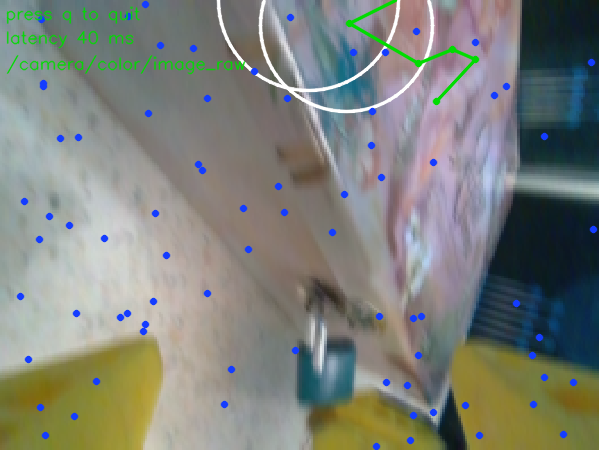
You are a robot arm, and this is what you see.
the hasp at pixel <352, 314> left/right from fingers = Right 0.017 m
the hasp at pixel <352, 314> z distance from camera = 0.131 m
